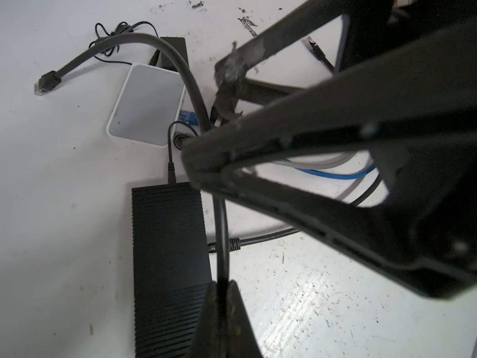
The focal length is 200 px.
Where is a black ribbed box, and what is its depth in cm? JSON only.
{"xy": [168, 248], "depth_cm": 18.0}
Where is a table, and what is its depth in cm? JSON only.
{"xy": [55, 179], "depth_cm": 20.9}
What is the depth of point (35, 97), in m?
0.236
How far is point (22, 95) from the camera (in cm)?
23.5
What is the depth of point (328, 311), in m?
0.209
